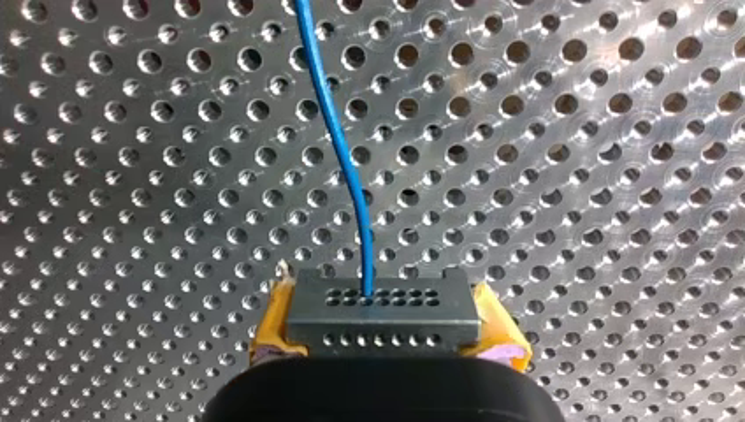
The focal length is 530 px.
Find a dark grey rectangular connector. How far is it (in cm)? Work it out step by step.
Position in the image: (417, 319)
Opposite edges: (288, 314), (476, 312)
Size in the image = √((476 - 288)² + (314 - 312)²) = 188 px
True size ≈ 4.3 cm
Depth = focal length · true size / size in the image = 530 · 4.3 / 188 = 12.1 cm
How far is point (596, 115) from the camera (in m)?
0.205
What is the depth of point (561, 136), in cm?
21.0
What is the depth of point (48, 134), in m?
0.227
